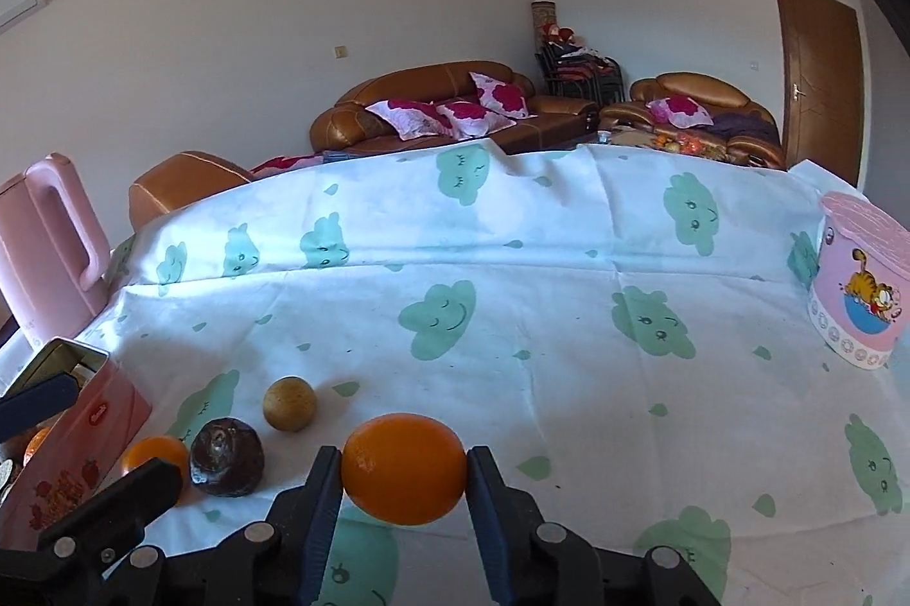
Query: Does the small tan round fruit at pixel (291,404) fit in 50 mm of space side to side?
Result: Yes
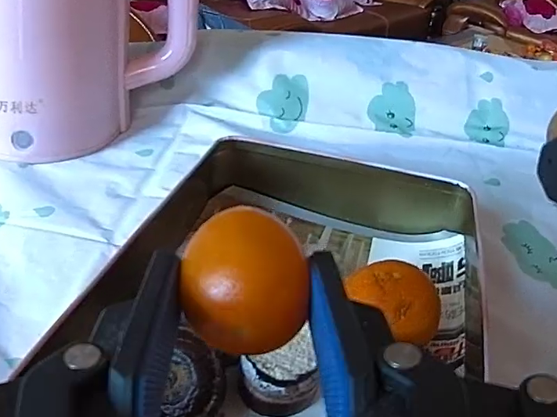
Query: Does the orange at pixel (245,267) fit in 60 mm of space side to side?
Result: Yes
